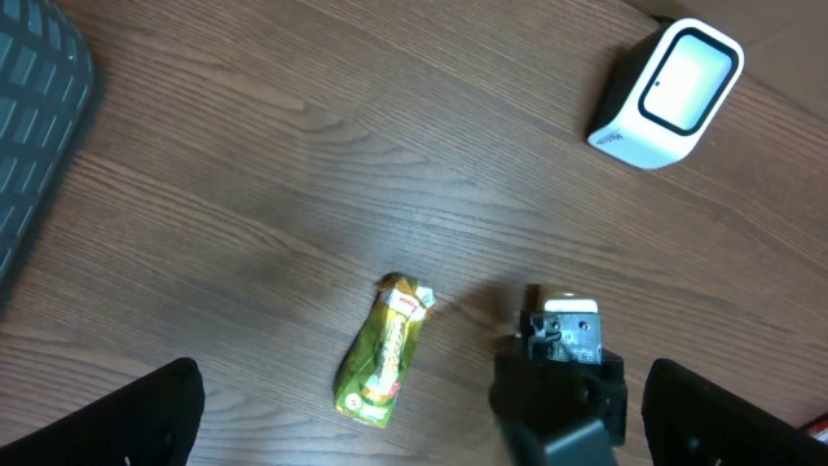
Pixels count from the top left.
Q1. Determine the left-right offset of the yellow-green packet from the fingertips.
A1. 0.035 m left

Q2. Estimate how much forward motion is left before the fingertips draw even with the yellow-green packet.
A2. 0.218 m

